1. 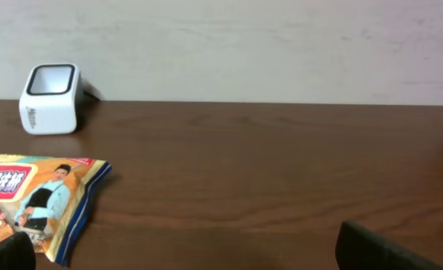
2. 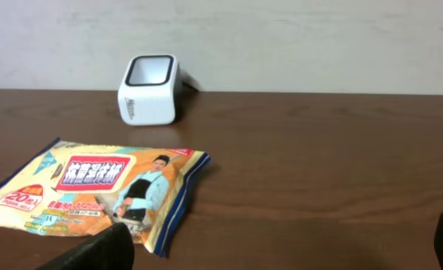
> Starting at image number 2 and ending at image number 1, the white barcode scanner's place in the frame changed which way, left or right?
Left.
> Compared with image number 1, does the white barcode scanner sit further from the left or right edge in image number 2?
Left.
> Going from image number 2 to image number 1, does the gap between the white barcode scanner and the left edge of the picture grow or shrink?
Shrink.
